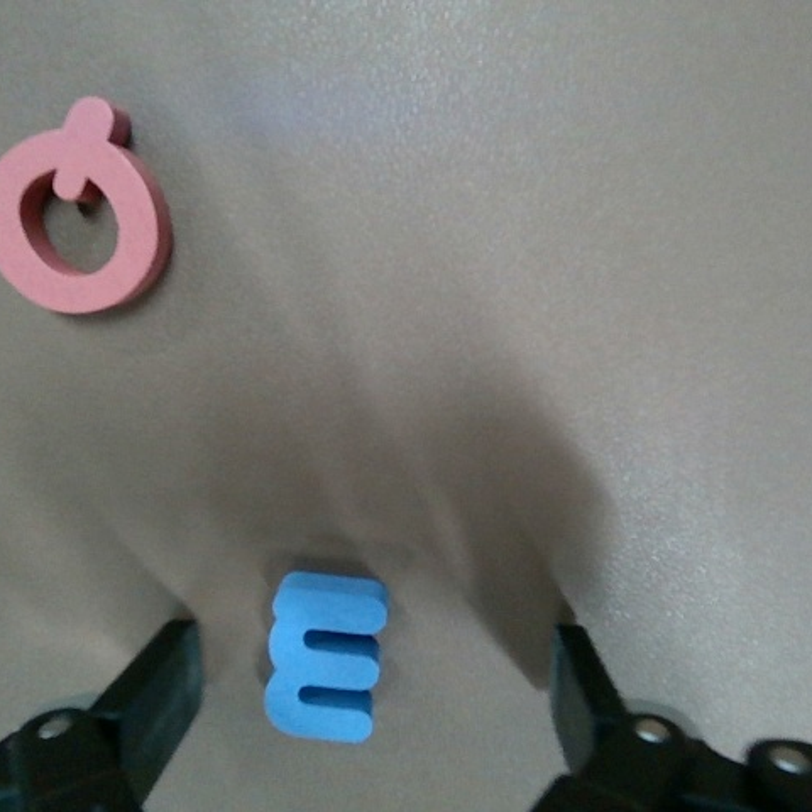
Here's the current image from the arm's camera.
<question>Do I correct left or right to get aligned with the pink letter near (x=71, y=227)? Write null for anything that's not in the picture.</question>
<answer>Confirmed: left.</answer>
